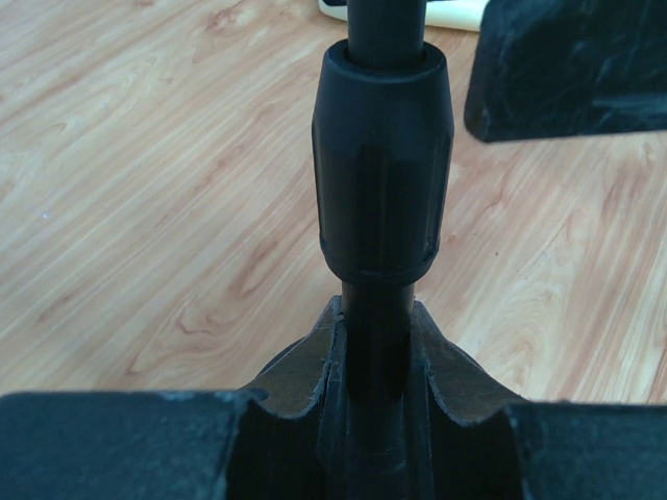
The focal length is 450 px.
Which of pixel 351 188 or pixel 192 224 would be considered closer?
pixel 351 188

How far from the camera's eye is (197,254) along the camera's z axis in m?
0.336

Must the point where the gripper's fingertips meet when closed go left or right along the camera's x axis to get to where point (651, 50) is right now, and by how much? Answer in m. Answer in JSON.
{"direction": "right", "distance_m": 0.021}

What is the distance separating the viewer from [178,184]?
0.358 metres

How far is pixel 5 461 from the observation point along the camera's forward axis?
0.110 ft

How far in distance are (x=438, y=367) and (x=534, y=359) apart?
0.274 metres

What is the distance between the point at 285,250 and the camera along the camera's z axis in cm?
34.3

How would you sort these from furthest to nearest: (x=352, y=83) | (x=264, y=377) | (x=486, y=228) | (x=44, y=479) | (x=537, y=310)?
(x=486, y=228) > (x=537, y=310) > (x=264, y=377) > (x=352, y=83) > (x=44, y=479)

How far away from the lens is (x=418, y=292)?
336 millimetres

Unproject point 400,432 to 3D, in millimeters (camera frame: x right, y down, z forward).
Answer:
(18, 49, 118)

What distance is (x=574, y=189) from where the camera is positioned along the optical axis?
0.390m

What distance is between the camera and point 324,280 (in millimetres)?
335

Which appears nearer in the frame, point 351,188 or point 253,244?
point 351,188

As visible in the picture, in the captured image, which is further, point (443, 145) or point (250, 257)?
point (250, 257)

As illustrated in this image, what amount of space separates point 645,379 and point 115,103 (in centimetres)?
47.5

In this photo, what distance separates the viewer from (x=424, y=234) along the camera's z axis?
0.079 m

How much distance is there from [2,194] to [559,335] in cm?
42.1

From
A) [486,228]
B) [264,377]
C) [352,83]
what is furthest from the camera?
[486,228]

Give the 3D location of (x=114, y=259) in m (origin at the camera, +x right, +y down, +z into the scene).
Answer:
(-0.151, 0.007, 0.330)

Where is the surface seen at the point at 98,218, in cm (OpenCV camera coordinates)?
(-16.7, -2.3, 34.2)

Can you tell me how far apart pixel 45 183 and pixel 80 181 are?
2.3 centimetres

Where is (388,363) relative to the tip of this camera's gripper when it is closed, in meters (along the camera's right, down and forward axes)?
(-0.002, 0.008, -0.041)

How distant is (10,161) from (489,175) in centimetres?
37.4

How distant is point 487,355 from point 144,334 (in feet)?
0.780

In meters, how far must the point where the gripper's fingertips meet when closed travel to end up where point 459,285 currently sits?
0.210

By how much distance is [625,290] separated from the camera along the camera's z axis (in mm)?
352

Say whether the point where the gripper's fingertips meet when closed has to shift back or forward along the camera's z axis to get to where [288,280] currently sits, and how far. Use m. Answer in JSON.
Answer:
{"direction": "forward", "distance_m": 0.185}
